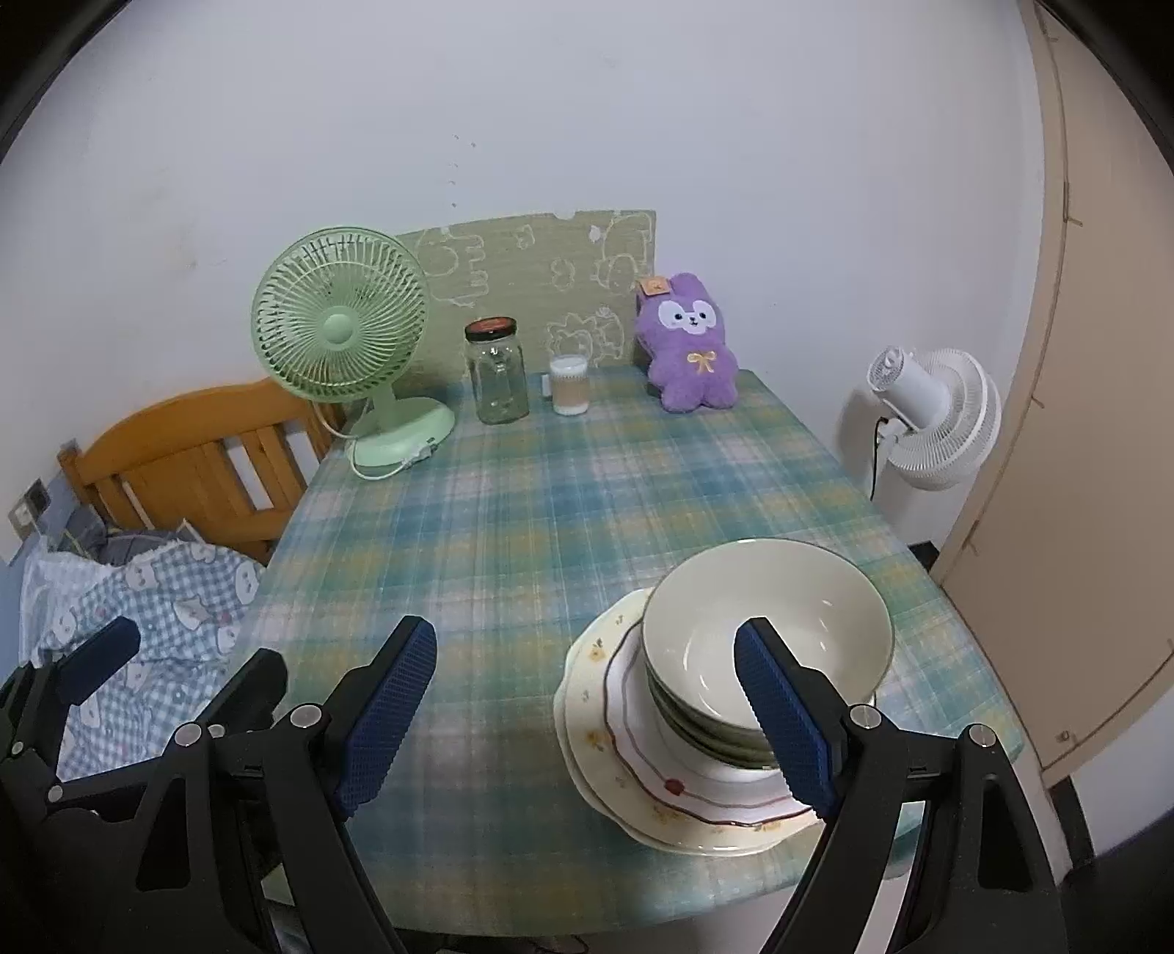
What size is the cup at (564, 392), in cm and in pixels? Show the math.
True size: about 8.5 cm
Edges: (563, 356), (566, 415)
Size in the image = sqrt((566 - 563)^2 + (415 - 356)^2) = 59 px
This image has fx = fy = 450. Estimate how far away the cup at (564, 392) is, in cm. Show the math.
Distance from the camera = focal length * true size / size in the image = 450 * 8.5 / 59 = 64.8 cm
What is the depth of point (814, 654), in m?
0.215
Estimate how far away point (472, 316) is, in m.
0.659
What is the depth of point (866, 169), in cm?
52.1
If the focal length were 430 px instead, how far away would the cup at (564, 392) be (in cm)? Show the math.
Distance from the camera = focal length * true size / size in the image = 430 * 8.5 / 59 = 61.9 cm
